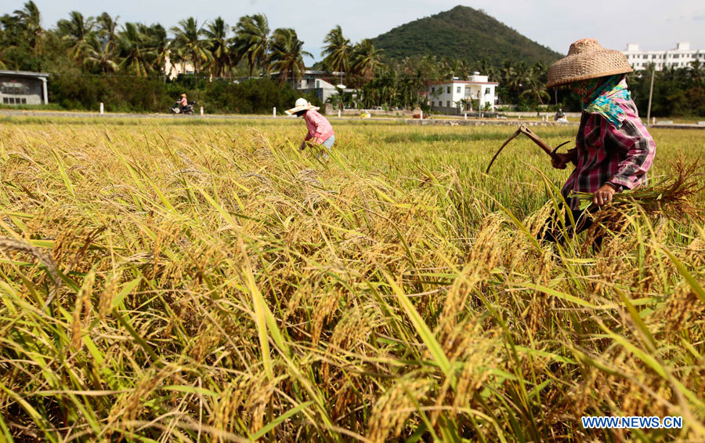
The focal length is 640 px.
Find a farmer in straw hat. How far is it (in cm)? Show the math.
Position in the image: (600, 131)
Opposite edges: (586, 228), (595, 40)
Size in pixels = √((595 - 586)² + (228 - 40)²) = 188 px
Actual size ≈ 92.9 cm
Distance from the camera = focal length · actual size / size in pixels = 640 · 92.9 / 188 = 316.3 cm
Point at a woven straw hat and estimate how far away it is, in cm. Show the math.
Position in the image: (587, 63)
Opposite edges: (548, 70), (625, 56)
Size in pixels = √((625 - 548)² + (70 - 56)²) = 78 px
Actual size ≈ 38.6 cm
Distance from the camera = focal length · actual size / size in pixels = 640 · 38.6 / 78 = 316.7 cm
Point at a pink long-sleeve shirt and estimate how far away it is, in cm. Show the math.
Position in the image: (610, 153)
Opposite edges: (565, 198), (641, 121)
Size in pixels = √((641 - 565)² + (198 - 121)²) = 108 px
Actual size ≈ 53.5 cm
Distance from the camera = focal length · actual size / size in pixels = 640 · 53.5 / 108 = 317.0 cm
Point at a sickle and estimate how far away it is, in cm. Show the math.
Position in the image: (533, 139)
Opposite edges: (494, 153), (569, 140)
Size in pixels = √((569 - 494)² + (153 - 140)²) = 76 px
Actual size ≈ 39.1 cm
Distance from the camera = focal length · actual size / size in pixels = 640 · 39.1 / 76 = 329.3 cm
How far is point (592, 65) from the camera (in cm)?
310.3
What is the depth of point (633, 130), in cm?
302.8
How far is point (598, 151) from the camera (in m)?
3.195
